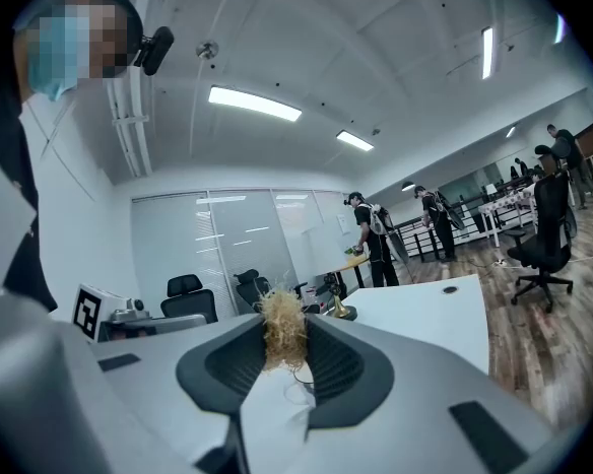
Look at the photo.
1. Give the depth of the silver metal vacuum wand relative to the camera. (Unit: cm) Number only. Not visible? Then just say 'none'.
none
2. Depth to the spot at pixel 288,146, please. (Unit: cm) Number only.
325
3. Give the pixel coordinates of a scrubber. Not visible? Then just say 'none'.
284,336
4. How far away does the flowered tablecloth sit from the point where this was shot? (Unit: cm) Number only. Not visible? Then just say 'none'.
none
